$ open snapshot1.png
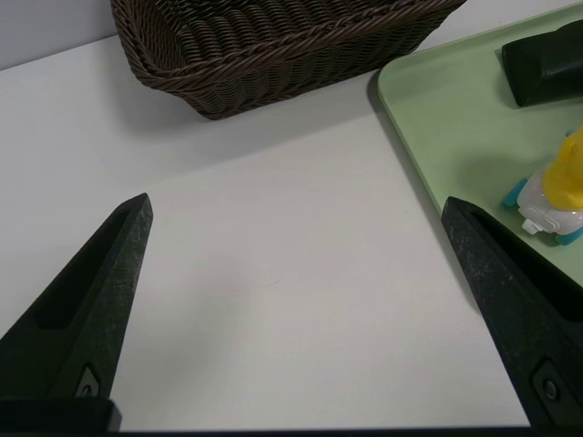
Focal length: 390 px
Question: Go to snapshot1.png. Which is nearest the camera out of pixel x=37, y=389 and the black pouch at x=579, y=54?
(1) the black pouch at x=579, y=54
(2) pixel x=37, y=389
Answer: (2)

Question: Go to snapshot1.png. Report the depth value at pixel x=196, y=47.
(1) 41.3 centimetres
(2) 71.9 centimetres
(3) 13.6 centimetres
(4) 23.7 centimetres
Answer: (1)

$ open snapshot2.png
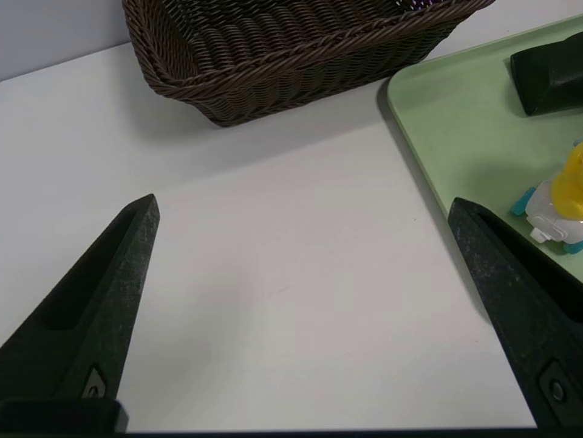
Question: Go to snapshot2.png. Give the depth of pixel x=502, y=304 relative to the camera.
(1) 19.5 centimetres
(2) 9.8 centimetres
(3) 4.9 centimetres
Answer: (2)

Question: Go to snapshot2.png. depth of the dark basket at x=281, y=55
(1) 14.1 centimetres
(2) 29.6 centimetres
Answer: (2)

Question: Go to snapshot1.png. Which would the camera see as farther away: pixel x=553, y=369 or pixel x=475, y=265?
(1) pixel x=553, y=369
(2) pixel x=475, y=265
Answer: (2)

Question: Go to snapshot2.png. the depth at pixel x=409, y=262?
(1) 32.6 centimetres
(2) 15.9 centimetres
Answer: (1)

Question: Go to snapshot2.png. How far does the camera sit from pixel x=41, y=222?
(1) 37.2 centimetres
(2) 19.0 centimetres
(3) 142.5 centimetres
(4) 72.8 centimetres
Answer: (1)

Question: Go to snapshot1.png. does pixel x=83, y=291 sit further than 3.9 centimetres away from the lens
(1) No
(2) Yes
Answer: (2)

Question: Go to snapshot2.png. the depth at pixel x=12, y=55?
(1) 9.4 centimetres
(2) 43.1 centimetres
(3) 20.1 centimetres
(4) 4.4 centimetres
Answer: (2)

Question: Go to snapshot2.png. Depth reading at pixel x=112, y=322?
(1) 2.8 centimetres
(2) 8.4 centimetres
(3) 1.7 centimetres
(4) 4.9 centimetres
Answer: (2)

